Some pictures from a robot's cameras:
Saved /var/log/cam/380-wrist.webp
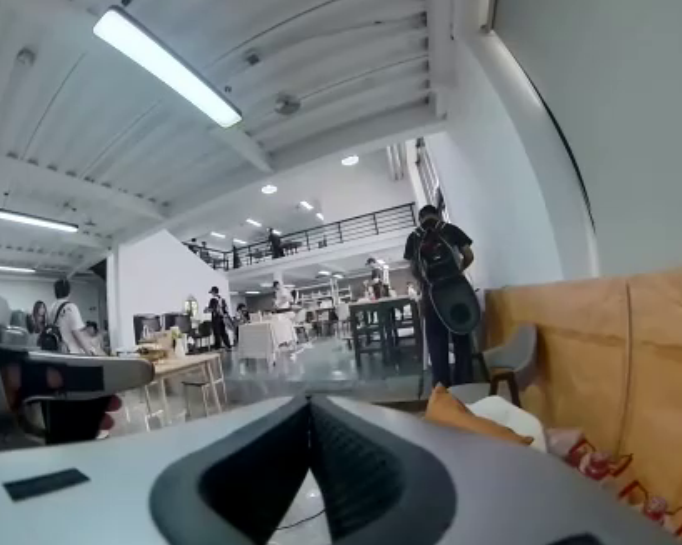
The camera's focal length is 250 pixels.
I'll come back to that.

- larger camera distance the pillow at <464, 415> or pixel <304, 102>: pixel <304, 102>
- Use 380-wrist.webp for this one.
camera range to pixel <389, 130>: 2.3 meters
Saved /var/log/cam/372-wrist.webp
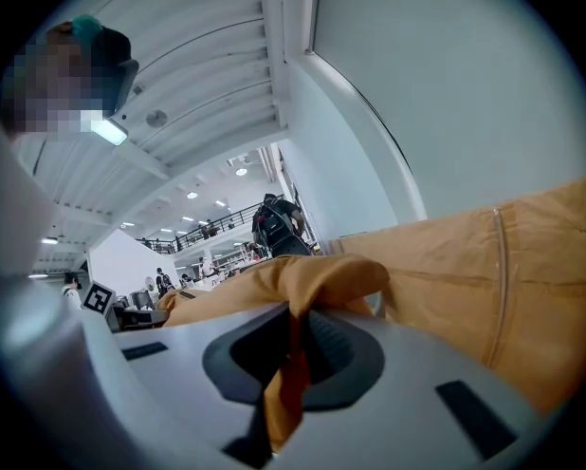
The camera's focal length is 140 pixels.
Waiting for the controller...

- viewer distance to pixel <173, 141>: 1.4 meters
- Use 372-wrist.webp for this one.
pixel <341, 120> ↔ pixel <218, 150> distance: 1.8 meters
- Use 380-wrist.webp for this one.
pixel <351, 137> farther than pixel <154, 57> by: 1.5 meters
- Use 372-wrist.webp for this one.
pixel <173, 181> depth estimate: 1.7 meters
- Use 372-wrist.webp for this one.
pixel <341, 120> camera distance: 0.7 meters
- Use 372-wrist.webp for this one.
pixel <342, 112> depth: 0.6 meters
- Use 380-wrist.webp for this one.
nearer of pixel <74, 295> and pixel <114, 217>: pixel <114, 217>
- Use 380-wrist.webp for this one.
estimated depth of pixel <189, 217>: 3.2 meters
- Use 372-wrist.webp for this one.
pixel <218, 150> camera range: 1.7 meters
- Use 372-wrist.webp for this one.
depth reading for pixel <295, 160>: 2.2 meters
